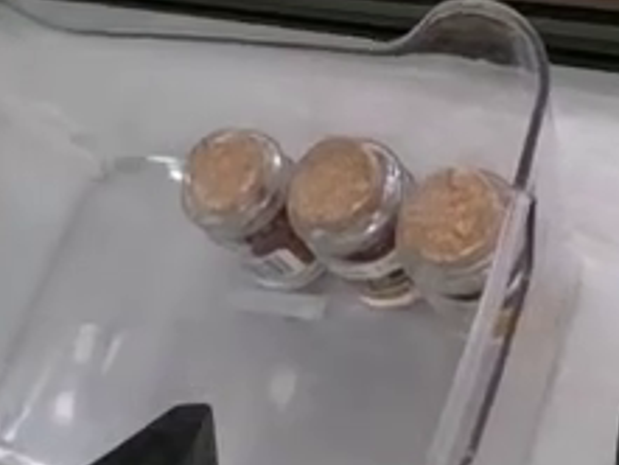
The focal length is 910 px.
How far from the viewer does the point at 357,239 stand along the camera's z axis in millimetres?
284

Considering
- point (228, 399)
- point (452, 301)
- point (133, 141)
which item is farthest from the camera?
point (133, 141)

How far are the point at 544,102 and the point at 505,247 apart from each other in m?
0.077

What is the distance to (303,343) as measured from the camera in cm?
33.9

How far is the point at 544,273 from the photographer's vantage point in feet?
1.019

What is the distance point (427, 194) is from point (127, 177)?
0.189 m

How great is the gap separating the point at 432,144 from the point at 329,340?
0.086 meters

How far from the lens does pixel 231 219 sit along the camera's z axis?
0.306 metres

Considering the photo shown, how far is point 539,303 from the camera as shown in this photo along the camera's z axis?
306mm

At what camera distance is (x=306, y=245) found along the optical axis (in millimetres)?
298

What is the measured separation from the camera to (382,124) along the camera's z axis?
1.208 ft

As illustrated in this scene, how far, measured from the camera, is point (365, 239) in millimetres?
284

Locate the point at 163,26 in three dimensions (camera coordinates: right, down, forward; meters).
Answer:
(-0.070, -0.100, 0.453)

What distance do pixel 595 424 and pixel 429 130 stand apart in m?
0.133

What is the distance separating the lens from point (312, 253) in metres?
0.305

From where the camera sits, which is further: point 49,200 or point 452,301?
point 49,200

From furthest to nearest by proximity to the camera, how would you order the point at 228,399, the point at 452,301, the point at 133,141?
1. the point at 133,141
2. the point at 228,399
3. the point at 452,301

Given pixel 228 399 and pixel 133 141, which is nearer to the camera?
pixel 228 399

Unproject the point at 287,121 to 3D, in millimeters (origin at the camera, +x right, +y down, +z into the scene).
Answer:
(-9, -47, 391)

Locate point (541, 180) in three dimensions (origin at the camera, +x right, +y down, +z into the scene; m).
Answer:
(0.082, -0.018, 0.319)

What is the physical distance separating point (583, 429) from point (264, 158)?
0.136 metres

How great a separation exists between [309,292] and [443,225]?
9.7 cm
